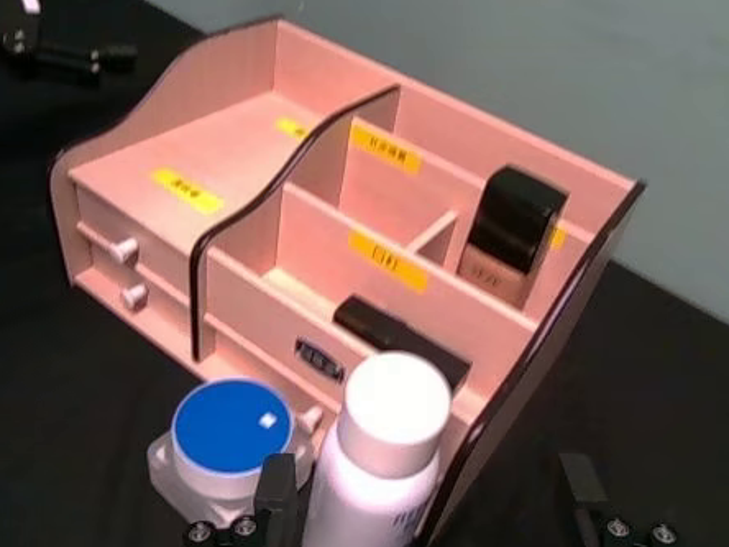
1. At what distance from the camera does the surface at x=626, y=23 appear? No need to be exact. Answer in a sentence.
Along the camera's viewing axis, the surface at x=626, y=23 is 46 cm out.
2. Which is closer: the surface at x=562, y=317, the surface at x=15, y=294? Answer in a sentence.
Of the surface at x=562, y=317 and the surface at x=15, y=294, the camera is closer to the surface at x=562, y=317.
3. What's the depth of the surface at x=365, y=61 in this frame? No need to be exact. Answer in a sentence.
The distance from the camera to the surface at x=365, y=61 is 43 cm.
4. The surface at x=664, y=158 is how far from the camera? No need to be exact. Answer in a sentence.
Relative to the camera, the surface at x=664, y=158 sits at a depth of 49 cm.
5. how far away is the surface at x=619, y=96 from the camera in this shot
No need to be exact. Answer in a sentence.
From where the picture was taken, the surface at x=619, y=96 is about 49 cm away.
